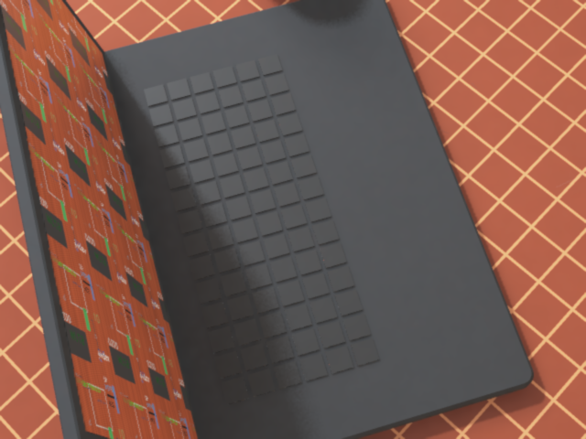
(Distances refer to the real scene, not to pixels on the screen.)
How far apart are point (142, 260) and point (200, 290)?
5.3 cm

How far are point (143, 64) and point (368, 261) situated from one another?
24.6cm

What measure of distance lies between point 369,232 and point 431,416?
140mm

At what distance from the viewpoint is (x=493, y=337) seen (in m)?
0.650

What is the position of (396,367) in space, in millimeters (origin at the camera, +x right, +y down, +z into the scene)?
(73, 104, 644)

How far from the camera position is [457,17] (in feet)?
2.516

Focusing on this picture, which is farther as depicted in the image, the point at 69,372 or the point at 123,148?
the point at 123,148

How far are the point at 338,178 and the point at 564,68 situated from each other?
0.212m

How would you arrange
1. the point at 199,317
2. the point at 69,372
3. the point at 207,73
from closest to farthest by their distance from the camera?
1. the point at 69,372
2. the point at 199,317
3. the point at 207,73

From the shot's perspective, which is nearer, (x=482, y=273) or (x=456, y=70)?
(x=482, y=273)

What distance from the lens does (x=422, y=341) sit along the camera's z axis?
2.133 feet

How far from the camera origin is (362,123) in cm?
71.8

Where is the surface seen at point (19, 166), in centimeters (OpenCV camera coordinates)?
(-14.1, -2.7, 47.3)

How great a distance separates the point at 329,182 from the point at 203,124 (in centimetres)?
11.0

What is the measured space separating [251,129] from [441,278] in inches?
7.38

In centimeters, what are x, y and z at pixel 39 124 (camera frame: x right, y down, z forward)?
(-14.3, -5.3, 51.7)

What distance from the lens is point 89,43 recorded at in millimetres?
708

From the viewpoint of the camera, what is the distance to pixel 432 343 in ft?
2.131

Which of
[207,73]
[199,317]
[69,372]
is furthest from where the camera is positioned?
[207,73]

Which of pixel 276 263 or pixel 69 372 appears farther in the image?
pixel 276 263

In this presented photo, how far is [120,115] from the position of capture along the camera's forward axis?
2.387 ft

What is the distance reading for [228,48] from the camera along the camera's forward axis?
2.455ft

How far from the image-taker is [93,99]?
26.03 inches
